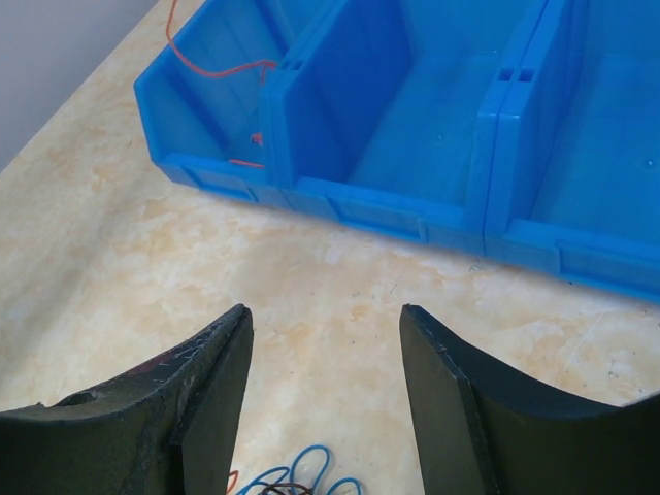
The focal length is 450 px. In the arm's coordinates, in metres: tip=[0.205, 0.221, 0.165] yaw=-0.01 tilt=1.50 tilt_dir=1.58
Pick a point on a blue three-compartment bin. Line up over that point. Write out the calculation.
Blue three-compartment bin: at (635, 85)
Going straight down, the gripper lands at: (415, 427)
Offset right in the image ~ 0.200 m
Offset up in the image ~ 0.232 m
Image right, in the arm's axes = (cos(yaw), sin(yaw)) = (cos(-0.01), sin(-0.01)) = (1.000, -0.010)
Image up, in the arm's axes = (-sin(yaw), cos(yaw)) = (0.010, 1.000)
Move = offset right * image right + offset up * image up = 0.200 * (1.000, -0.010) + 0.232 * (0.010, 1.000) = (0.202, 0.230) m
Target = tip + move = (0.205, 0.221) + (0.202, 0.230) = (0.407, 0.451) m
Distance to move = sqrt(0.202**2 + 0.230**2) = 0.306 m
Lined up before the move (within 0.02 m)? 0.306 >= 0.02, so no
